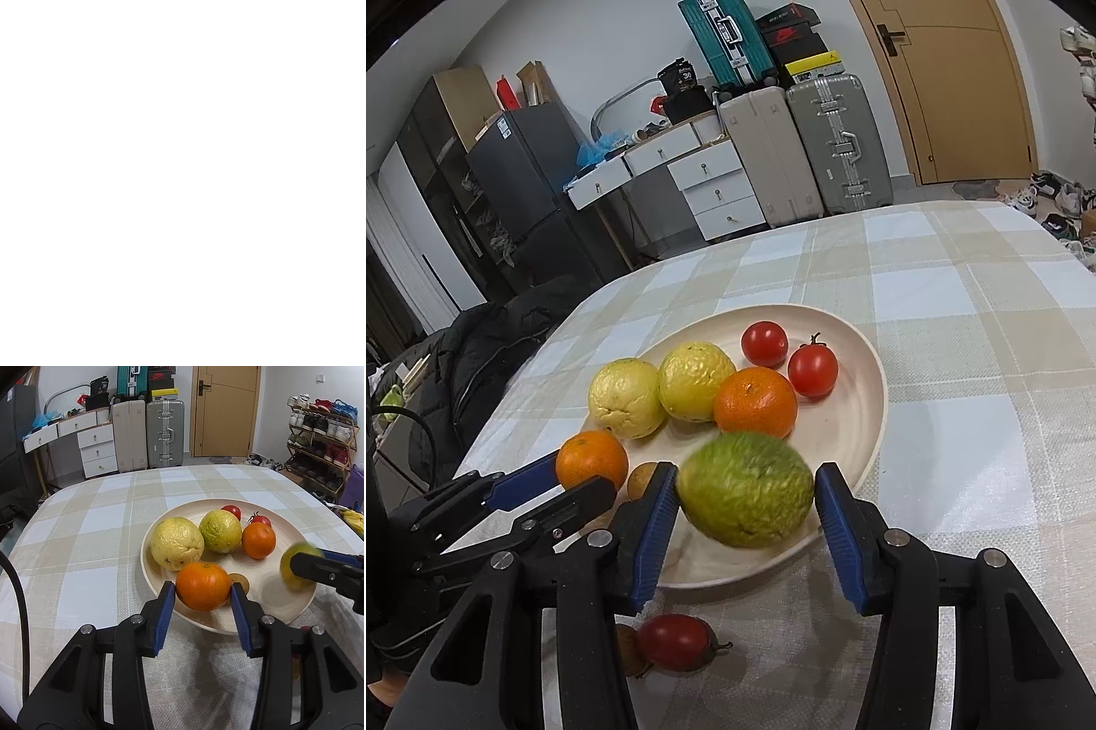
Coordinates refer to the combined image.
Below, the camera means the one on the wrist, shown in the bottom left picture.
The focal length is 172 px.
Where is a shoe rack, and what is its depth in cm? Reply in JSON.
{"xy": [323, 441], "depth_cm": 124.3}
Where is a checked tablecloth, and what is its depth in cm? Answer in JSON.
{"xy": [95, 534], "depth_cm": 25.9}
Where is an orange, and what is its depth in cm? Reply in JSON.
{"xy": [202, 586], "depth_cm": 11.3}
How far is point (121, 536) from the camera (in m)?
0.26
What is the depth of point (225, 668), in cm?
12.8
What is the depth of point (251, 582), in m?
0.20
